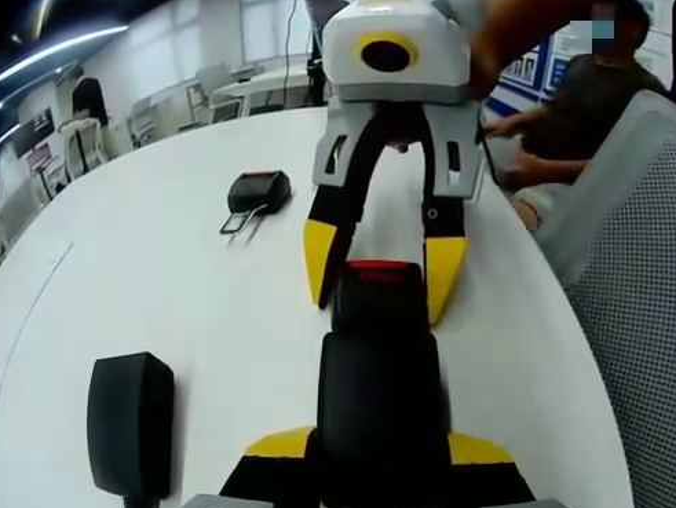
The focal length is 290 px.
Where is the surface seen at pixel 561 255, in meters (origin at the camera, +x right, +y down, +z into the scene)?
(0.188, -0.005, 0.196)

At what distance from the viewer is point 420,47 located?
10.9 centimetres

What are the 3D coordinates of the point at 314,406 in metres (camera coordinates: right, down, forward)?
(-0.012, 0.070, 0.122)

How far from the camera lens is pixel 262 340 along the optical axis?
0.501 feet

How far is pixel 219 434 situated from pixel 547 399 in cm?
16.7

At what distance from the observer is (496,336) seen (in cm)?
14.0

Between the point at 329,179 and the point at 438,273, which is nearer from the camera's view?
the point at 438,273

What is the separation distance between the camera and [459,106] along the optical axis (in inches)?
5.74

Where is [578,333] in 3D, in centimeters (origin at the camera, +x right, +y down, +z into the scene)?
(15.0, 4.5, 13.1)

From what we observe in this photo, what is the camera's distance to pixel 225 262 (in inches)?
8.10

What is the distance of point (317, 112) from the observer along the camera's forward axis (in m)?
0.535

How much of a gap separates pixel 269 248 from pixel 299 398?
0.117 metres

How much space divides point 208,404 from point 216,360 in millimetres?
26

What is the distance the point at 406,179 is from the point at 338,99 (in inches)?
5.18

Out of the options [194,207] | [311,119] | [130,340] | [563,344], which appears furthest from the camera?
[311,119]

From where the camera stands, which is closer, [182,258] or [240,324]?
[240,324]

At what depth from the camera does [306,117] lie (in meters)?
0.503

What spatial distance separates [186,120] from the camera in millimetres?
3437

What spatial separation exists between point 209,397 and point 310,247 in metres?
0.100

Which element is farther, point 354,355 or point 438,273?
point 438,273

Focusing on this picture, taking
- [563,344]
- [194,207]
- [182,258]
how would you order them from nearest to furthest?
[563,344] < [182,258] < [194,207]

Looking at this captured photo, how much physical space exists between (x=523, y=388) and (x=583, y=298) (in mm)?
118

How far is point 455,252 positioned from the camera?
5.58 inches
